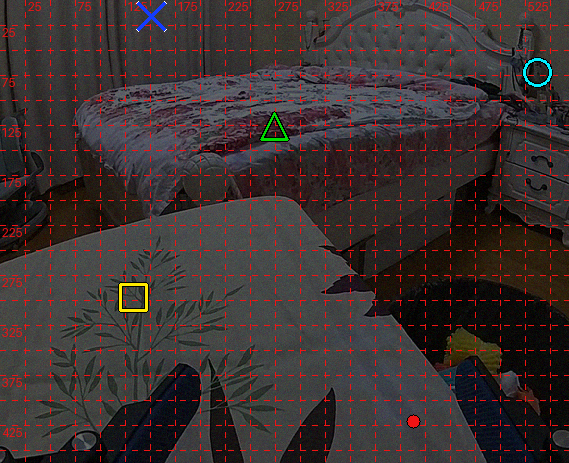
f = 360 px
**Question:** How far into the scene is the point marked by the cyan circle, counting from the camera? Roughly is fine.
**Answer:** 159 centimeters

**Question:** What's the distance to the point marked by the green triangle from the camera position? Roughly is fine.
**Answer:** 88 centimeters

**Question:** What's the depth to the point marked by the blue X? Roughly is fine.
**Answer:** 247 centimeters

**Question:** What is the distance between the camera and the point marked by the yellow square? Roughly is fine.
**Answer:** 32 centimeters

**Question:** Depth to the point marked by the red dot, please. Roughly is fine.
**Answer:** 20 centimeters

